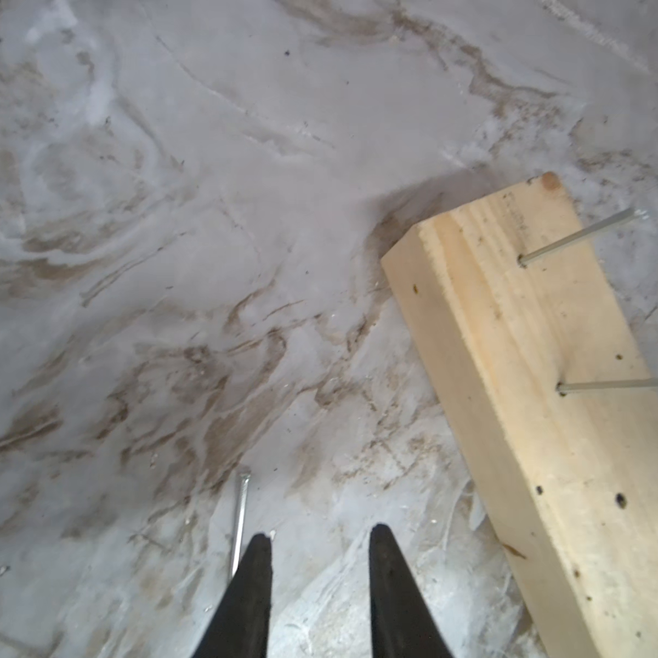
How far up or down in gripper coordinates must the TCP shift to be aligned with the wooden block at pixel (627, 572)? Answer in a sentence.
You'd move 5.2 centimetres down.
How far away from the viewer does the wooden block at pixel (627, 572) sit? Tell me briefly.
Roughly 14.4 centimetres.
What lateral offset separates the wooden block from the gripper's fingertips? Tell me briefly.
For the wooden block: 12.5 centimetres right.
